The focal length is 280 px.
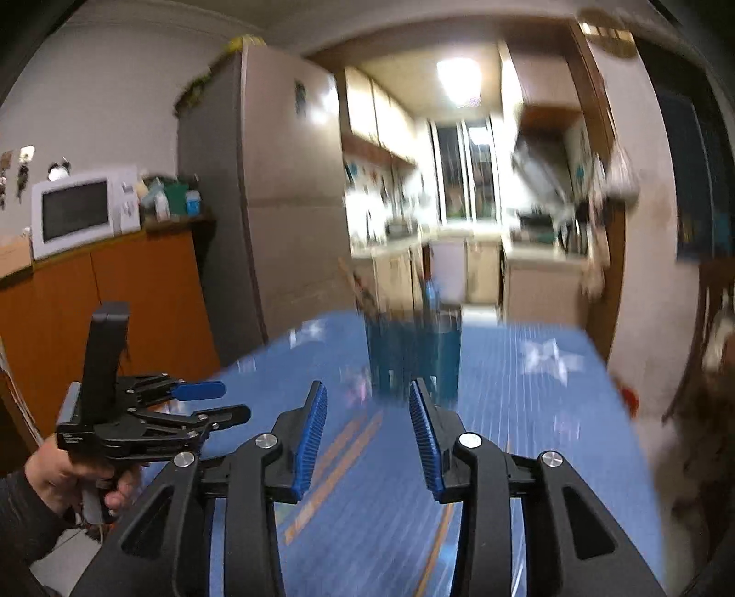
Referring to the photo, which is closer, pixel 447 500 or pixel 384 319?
pixel 447 500

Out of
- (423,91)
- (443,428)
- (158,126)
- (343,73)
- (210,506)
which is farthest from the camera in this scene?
(423,91)

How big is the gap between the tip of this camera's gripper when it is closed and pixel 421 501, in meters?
0.210

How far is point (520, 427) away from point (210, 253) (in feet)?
3.792

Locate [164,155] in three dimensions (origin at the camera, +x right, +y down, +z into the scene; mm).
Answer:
(-978, -757, 948)

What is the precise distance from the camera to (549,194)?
1.849m

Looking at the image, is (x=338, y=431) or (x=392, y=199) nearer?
(x=338, y=431)

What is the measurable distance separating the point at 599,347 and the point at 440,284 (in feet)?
6.683

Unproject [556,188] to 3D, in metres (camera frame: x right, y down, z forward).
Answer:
(1.355, -0.892, 1.552)

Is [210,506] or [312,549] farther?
[312,549]

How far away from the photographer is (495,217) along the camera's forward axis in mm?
3040

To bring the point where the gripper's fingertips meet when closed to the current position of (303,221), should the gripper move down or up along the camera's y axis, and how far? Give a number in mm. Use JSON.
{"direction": "up", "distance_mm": 386}

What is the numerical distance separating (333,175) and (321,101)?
0.374 meters

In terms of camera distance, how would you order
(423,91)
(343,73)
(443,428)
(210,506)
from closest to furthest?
(210,506) → (443,428) → (343,73) → (423,91)

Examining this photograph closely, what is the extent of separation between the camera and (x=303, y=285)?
3.501 ft

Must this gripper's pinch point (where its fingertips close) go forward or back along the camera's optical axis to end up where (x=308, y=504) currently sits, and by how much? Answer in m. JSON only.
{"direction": "forward", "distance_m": 0.122}

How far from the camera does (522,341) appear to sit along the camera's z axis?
0.567 meters

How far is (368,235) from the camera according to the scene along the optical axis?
2.653 metres

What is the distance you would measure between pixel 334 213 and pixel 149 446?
3.886ft

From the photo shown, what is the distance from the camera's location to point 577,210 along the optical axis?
1.006 meters

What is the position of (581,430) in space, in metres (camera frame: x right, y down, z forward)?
(0.297, 0.164, 0.283)

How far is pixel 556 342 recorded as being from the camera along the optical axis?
54.0cm

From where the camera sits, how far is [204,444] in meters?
0.343

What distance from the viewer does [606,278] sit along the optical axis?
987 millimetres

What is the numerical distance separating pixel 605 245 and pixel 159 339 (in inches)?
72.94

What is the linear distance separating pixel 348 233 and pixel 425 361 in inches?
40.40

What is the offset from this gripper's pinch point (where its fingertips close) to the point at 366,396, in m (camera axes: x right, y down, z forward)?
(-0.002, 0.101, 0.326)
